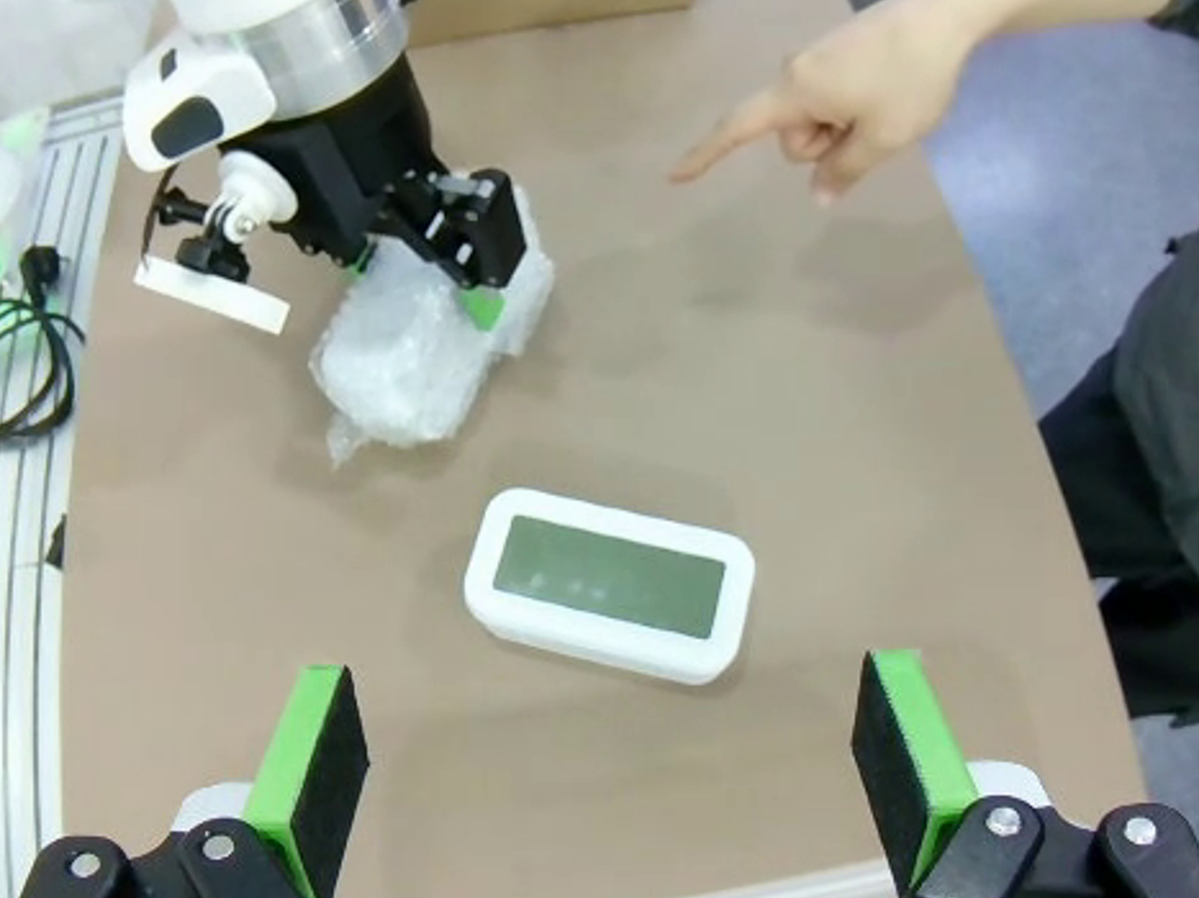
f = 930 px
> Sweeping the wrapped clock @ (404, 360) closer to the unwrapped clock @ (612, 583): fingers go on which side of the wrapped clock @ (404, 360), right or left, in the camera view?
Left
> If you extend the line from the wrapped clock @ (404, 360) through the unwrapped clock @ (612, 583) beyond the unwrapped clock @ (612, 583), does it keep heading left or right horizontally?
Right
